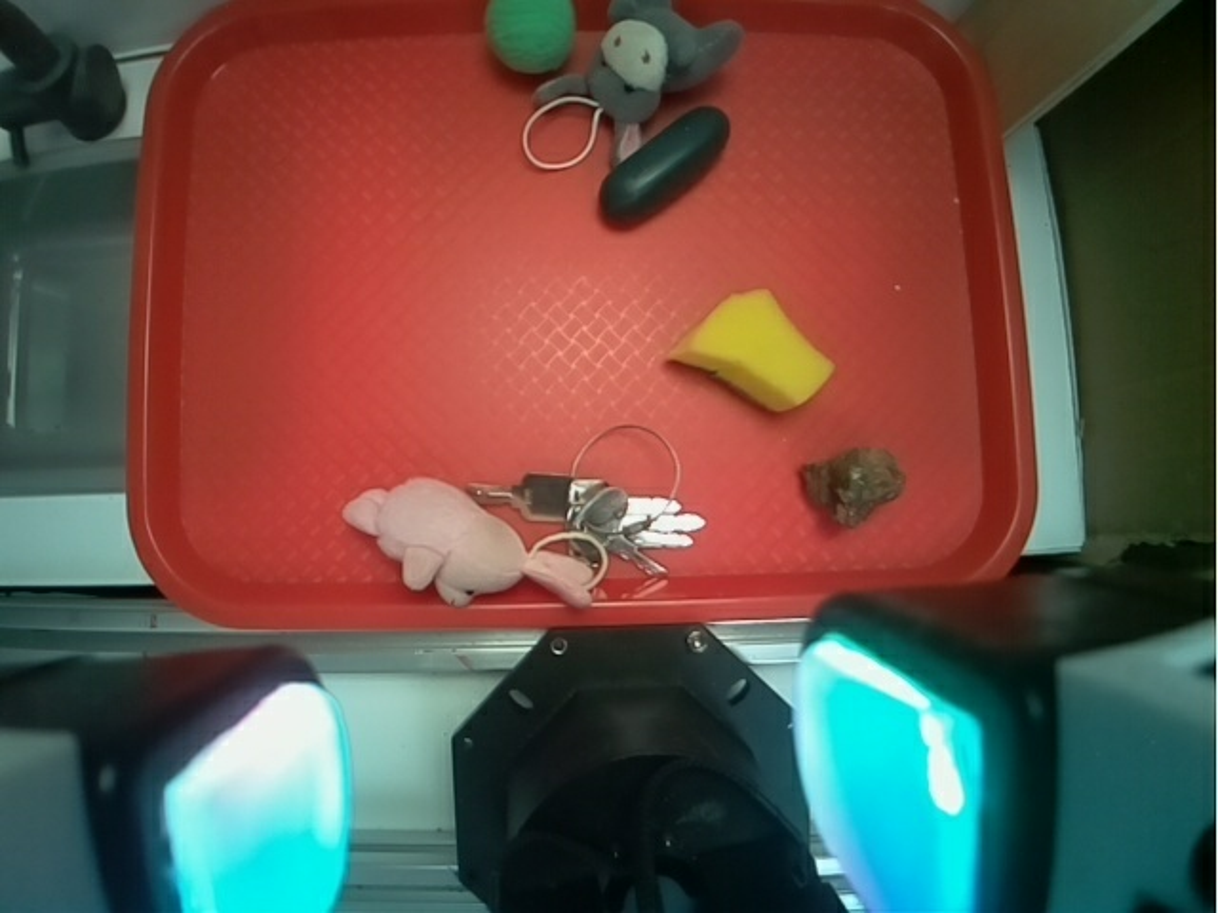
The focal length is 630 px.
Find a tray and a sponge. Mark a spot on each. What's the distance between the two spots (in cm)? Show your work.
Tray: at (379, 286), depth ≈ 30.0 cm
Sponge: at (754, 352), depth ≈ 28.1 cm
Offset across the image ≈ 17.8 cm
Depth offset = 30.0 - 28.1 = 1.9 cm
Total distance = √(offset across the image² + depth offset²) = √(17.8² + 1.9²) = 17.9 cm
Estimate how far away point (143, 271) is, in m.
0.28
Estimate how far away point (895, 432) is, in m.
0.30
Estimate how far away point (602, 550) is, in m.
0.28
